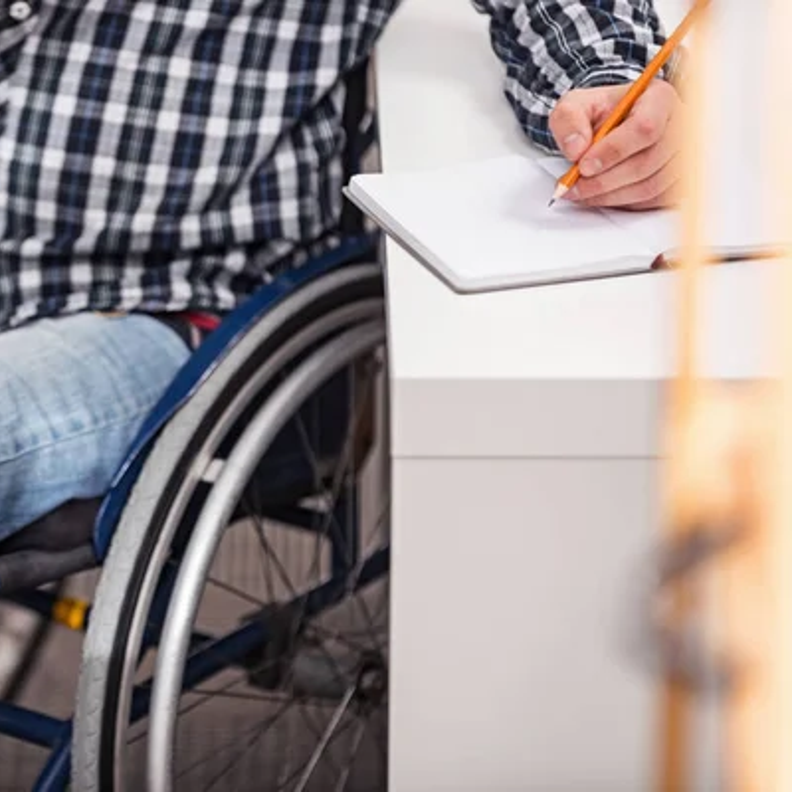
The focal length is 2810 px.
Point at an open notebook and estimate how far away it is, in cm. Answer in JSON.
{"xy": [525, 230], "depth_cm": 177.7}
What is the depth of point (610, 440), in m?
1.62
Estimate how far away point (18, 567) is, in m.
1.98
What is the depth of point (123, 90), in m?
2.18
